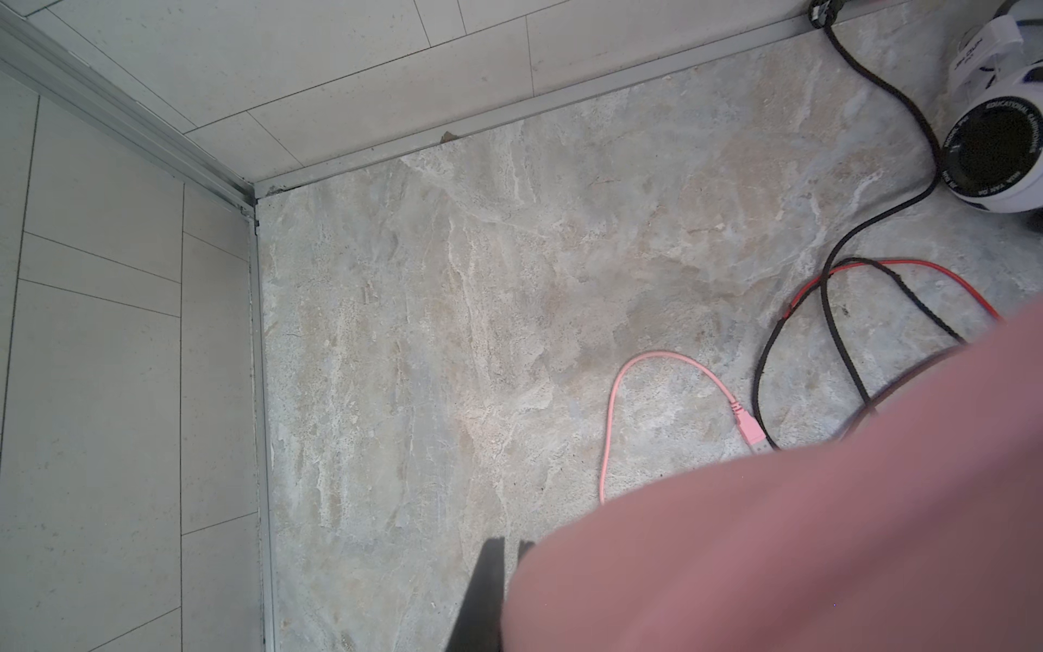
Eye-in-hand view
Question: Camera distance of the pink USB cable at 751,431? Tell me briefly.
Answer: Roughly 32.4 cm from the viewpoint.

